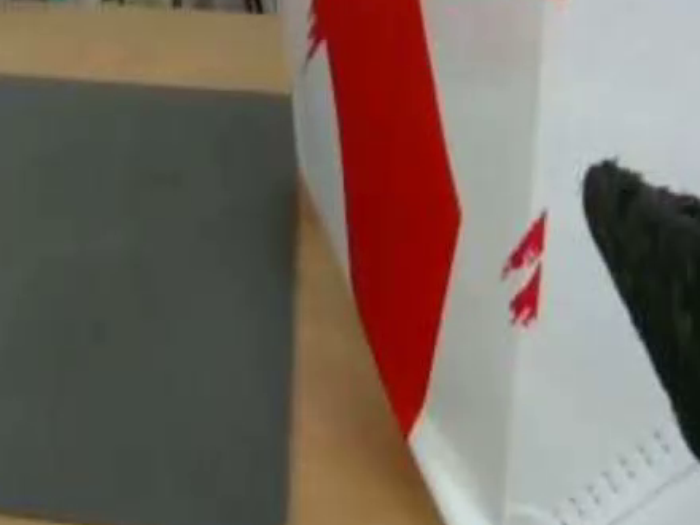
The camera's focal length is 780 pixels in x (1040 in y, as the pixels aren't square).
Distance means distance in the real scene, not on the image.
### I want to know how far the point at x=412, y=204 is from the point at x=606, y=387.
0.067 m

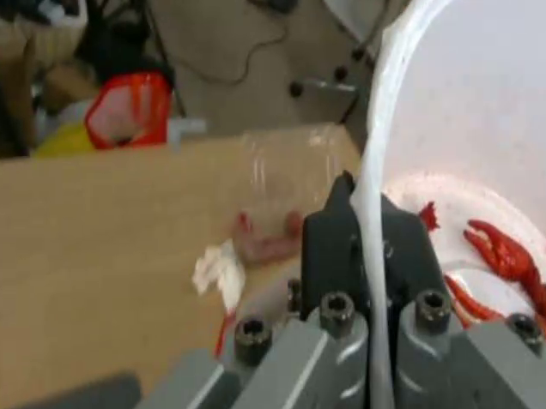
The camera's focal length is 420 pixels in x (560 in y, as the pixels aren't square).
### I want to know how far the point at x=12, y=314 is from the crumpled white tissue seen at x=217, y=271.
0.220 m

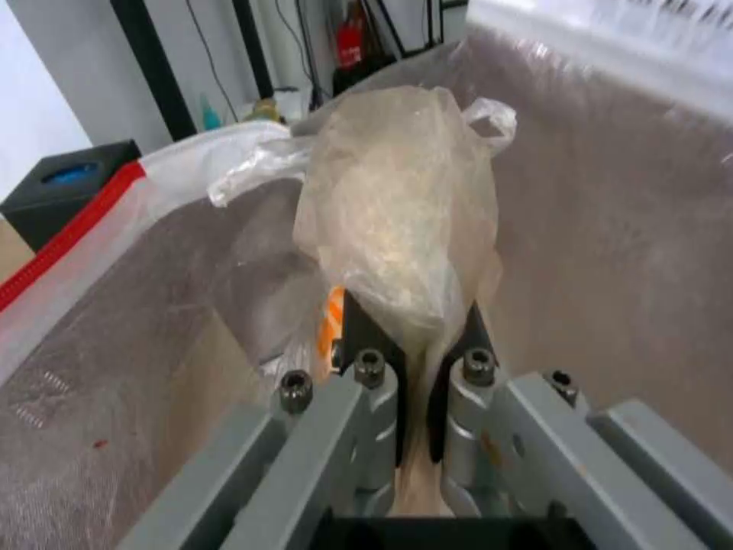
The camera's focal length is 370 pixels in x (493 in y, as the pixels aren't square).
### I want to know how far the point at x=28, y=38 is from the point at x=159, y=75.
0.201 m

